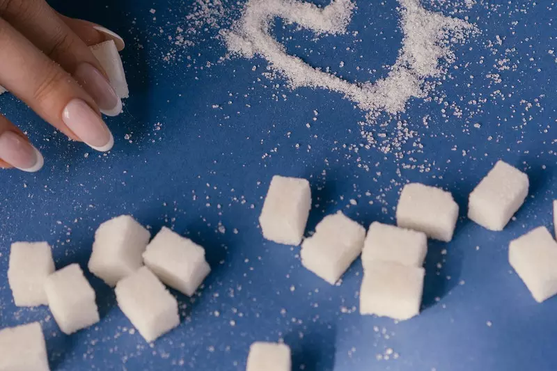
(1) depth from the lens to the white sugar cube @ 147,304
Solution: 23.0 centimetres
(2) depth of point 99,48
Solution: 26.7 centimetres
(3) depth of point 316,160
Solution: 25.9 centimetres
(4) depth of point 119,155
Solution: 26.2 centimetres
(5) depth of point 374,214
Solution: 24.9 centimetres
